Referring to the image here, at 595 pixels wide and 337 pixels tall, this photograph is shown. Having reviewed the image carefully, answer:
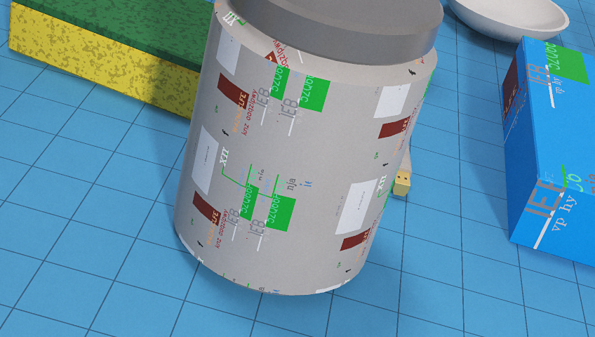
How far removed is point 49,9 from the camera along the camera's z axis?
1.468 feet

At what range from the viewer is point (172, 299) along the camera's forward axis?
0.341m

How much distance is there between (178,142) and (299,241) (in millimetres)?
123

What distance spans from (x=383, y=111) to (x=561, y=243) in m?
0.161

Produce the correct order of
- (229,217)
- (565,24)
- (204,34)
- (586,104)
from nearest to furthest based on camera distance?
1. (229,217)
2. (204,34)
3. (586,104)
4. (565,24)

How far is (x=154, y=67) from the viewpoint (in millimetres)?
443

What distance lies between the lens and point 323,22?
0.950ft

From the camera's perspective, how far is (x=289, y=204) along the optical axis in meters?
0.325

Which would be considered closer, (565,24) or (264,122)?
(264,122)

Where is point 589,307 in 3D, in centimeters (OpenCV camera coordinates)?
(13.4, 6.4, 40.1)

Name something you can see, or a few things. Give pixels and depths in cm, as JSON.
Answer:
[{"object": "sponge", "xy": [120, 44], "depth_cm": 44.5}]

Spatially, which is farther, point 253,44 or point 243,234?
point 243,234

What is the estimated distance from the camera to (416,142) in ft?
1.613

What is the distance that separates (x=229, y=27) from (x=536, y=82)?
9.82 inches

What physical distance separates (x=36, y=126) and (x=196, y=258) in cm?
11.7

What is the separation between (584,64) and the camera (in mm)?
542

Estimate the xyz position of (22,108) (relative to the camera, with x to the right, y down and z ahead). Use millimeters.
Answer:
(-134, -29, 426)

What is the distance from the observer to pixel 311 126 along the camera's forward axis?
1.006 feet
